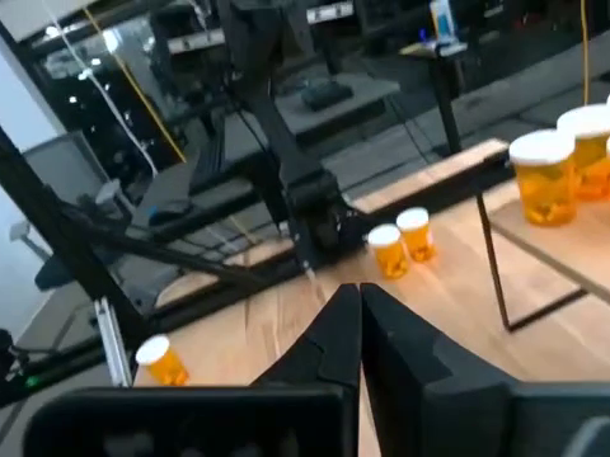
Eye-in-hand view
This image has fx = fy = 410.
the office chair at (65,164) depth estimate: 265.4 centimeters.
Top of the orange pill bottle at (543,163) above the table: 21.5 centimeters.
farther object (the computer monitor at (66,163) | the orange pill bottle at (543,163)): The computer monitor.
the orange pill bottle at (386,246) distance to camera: 57.0 centimeters.
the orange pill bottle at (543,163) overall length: 7.5 centimeters.
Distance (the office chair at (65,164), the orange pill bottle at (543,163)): 301.4 centimeters.
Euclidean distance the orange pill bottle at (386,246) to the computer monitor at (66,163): 277.8 centimeters.
